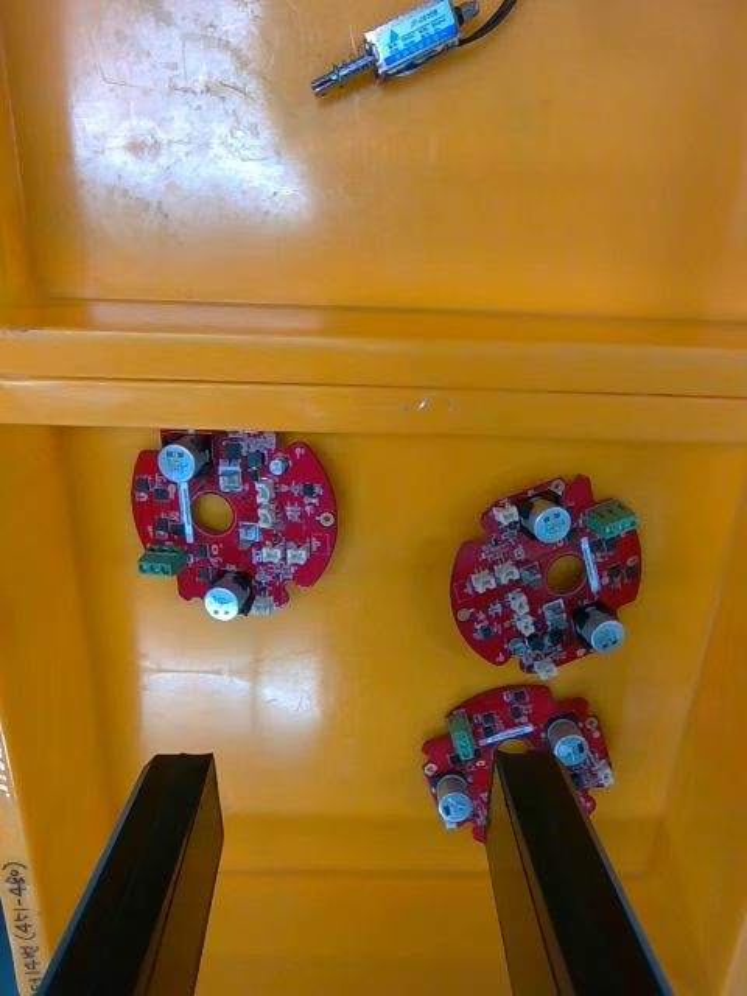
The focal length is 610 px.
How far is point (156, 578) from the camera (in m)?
0.28
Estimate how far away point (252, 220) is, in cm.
23.3
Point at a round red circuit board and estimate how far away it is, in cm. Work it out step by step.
Pixel: (280, 517)
Endpoints: (136, 522), (336, 522)
Apparent span = 336 - 136 = 200 px
Real span ≈ 8.9 cm
Distance = focal length · real span / apparent span = 610 · 8.9 / 200 = 27.1 cm
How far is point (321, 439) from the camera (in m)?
0.26
